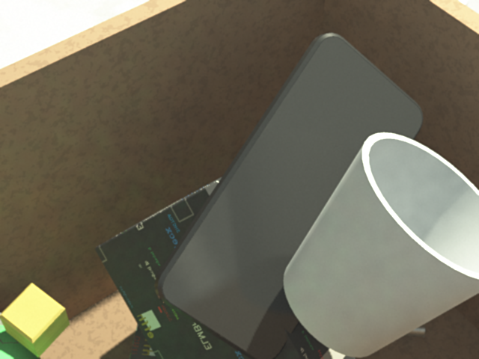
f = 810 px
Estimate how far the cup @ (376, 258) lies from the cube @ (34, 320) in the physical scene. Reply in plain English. Around 20.1 cm.
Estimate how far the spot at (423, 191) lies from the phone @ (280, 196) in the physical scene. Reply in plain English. Around 6.8 cm.
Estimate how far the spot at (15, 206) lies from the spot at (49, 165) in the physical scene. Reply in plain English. Around 3.0 cm.
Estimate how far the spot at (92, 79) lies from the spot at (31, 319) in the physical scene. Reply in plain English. Around 13.2 cm.
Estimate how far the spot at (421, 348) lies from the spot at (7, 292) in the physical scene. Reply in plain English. Around 27.1 cm.
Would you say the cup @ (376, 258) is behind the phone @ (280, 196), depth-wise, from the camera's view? no
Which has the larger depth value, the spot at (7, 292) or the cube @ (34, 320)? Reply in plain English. It's the spot at (7, 292).
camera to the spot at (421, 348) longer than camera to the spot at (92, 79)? yes
